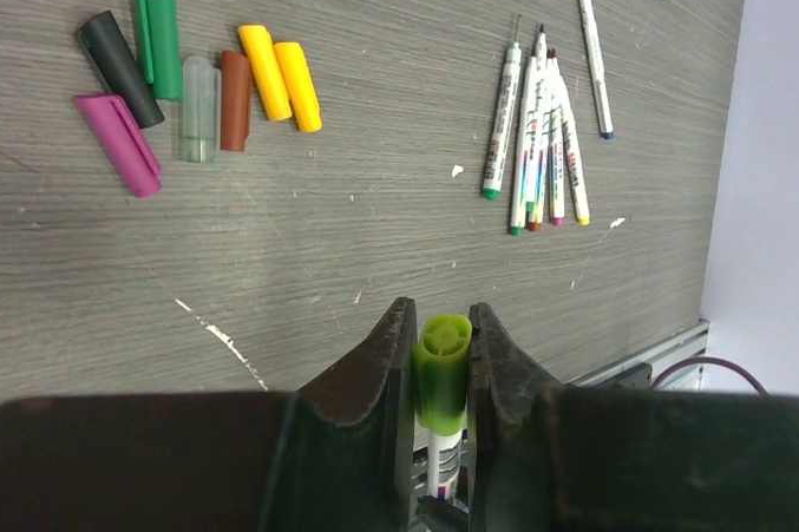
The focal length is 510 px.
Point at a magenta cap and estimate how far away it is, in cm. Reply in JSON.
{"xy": [103, 107], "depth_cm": 18.5}
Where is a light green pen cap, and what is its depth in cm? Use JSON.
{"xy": [440, 352], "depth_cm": 11.7}
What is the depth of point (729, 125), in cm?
68.6
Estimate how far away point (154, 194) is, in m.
0.211
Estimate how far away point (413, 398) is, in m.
0.122
